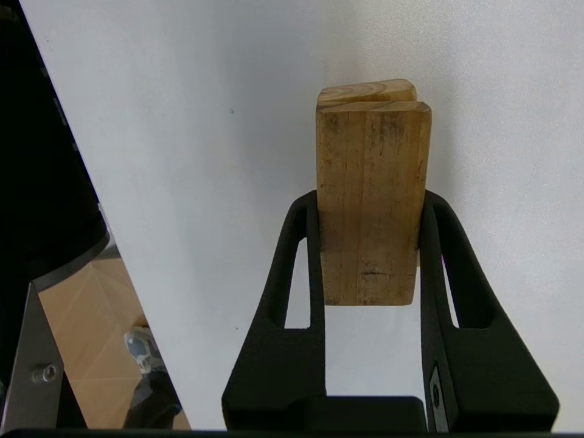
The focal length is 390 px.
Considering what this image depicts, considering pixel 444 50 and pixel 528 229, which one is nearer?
pixel 444 50

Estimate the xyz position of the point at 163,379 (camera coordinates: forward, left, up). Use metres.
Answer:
(1.156, 0.367, -0.461)

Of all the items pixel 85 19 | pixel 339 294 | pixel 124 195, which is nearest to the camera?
pixel 339 294

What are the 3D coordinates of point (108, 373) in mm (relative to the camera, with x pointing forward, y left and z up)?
(1260, 564, -480)

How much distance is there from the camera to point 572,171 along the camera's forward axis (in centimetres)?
15.6

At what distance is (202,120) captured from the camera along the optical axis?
0.531 ft

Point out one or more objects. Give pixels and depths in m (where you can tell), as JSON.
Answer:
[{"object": "rectangular building blocks", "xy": [370, 194], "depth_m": 0.114}, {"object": "arched building blocks", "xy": [367, 92]}]

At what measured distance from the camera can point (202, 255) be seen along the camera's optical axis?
18.8cm

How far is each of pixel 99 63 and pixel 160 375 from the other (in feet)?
3.85

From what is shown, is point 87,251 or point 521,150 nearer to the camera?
point 521,150

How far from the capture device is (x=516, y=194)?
16.3 cm

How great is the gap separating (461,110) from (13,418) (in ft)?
0.88

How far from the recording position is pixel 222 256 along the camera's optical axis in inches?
7.39

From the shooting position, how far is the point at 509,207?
16.5 cm

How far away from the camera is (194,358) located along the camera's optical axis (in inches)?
8.46

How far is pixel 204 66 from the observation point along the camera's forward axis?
15.3 centimetres

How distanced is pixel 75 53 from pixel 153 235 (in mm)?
79

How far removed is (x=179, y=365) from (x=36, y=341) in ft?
0.28
